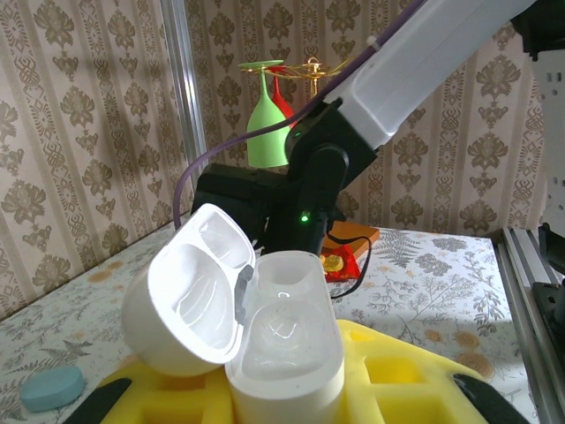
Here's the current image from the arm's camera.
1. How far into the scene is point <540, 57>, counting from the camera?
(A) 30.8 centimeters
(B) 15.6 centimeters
(A) 30.8 centimeters
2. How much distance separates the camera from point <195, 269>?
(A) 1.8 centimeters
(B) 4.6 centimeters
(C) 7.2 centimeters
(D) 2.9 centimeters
(C) 7.2 centimeters
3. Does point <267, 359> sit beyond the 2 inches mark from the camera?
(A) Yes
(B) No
(A) Yes
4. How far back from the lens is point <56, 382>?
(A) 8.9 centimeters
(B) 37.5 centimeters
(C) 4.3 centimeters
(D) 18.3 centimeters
(B) 37.5 centimeters
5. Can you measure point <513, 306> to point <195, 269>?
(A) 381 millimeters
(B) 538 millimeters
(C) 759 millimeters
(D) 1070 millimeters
(B) 538 millimeters
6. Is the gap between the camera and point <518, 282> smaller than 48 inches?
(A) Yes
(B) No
(A) Yes
